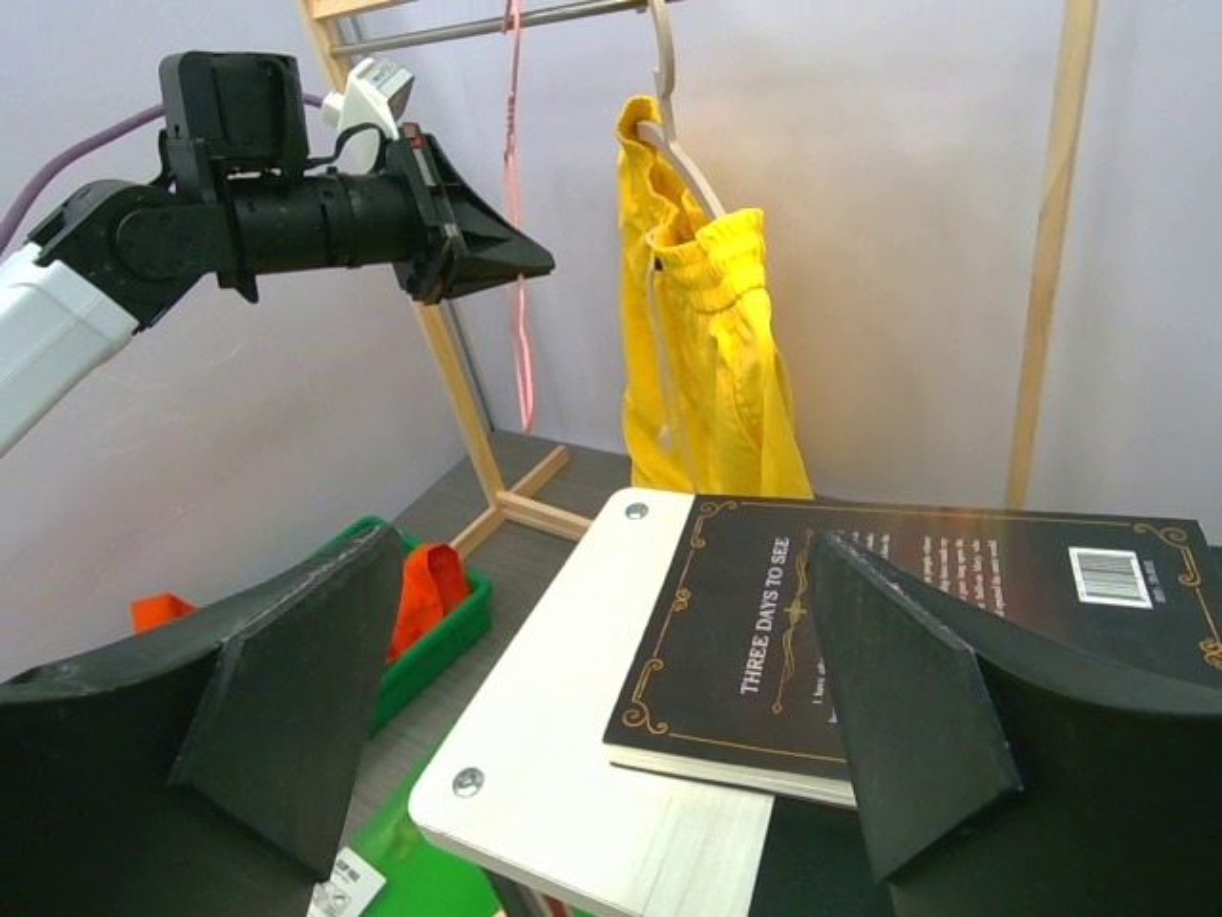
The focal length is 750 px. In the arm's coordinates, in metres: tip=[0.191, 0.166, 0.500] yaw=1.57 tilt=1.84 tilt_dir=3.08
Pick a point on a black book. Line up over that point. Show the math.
Black book: pixel (722, 702)
Going straight down, the gripper lands at: (699, 899)
Error right in the image: about 0.016 m
Error up in the image: about 0.060 m
Image right, in the arm's axes = (cos(yaw), sin(yaw)) = (cos(1.57), sin(1.57)) = (0.001, 1.000)
Image up, in the arm's axes = (-sin(yaw), cos(yaw)) = (-1.000, 0.001)
Move = error right * image right + error up * image up = 0.016 * (0.001, 1.000) + 0.060 * (-1.000, 0.001) = (-0.060, 0.016) m
Goal = tip + move = (0.191, 0.166) + (-0.060, 0.016) = (0.131, 0.182) m
Length of the move = sqrt((-0.060)^2 + 0.016^2) = 0.062 m
Already lined up (within 0.02 m)? 0.062 >= 0.02, so no
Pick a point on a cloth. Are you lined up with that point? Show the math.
Cloth: pixel (732, 430)
Going straight down, the gripper lands at: (699, 899)
Error right in the image: about 0.045 m
Error up in the image: about 0.295 m
Image right, in the arm's axes = (cos(yaw), sin(yaw)) = (cos(1.57), sin(1.57)) = (0.001, 1.000)
Image up, in the arm's axes = (-sin(yaw), cos(yaw)) = (-1.000, 0.001)
Move = error right * image right + error up * image up = 0.045 * (0.001, 1.000) + 0.295 * (-1.000, 0.001) = (-0.295, 0.045) m
Goal = tip + move = (0.191, 0.166) + (-0.295, 0.045) = (-0.104, 0.211) m
Length of the move = sqrt((-0.295)^2 + 0.045^2) = 0.298 m
Lined up (within 0.02 m)? 0.298 >= 0.02, so no
